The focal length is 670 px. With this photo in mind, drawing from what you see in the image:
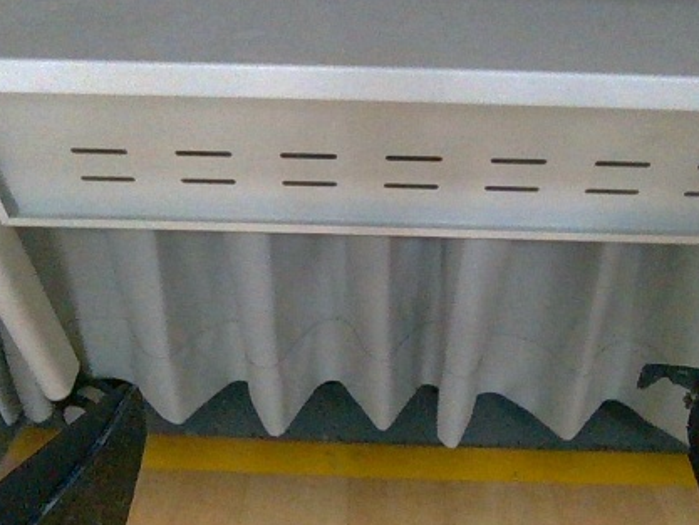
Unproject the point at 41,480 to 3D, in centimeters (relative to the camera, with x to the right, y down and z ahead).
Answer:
(-3.6, 2.5, 7.7)

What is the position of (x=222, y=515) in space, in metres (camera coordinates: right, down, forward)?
(-0.142, 0.282, 0.749)

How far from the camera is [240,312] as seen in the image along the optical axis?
2.400 feet

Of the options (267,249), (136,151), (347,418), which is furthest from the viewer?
(347,418)

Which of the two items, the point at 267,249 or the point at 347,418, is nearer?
the point at 267,249

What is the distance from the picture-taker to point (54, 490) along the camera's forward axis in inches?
2.98

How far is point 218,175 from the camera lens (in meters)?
0.569

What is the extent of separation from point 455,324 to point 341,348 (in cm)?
14.7

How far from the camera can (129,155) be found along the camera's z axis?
55.1cm

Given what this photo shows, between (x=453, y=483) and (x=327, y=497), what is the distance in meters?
0.149

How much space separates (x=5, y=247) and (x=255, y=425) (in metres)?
0.387

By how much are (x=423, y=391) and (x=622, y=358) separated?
0.787ft

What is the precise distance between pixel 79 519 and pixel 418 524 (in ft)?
2.378

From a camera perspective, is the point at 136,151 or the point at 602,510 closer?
the point at 136,151

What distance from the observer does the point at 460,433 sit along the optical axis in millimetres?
807

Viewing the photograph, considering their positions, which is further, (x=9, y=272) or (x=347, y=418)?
(x=347, y=418)

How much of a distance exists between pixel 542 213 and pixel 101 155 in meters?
0.382

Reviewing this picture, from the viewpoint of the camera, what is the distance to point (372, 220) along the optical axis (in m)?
0.602

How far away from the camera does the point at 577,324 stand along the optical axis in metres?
0.749

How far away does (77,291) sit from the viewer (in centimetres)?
75.0

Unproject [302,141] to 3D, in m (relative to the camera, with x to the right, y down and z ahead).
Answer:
(-0.038, -0.099, 0.548)

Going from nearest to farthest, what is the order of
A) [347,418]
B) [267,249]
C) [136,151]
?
[136,151]
[267,249]
[347,418]

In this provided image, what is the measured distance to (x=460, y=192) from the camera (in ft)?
1.911
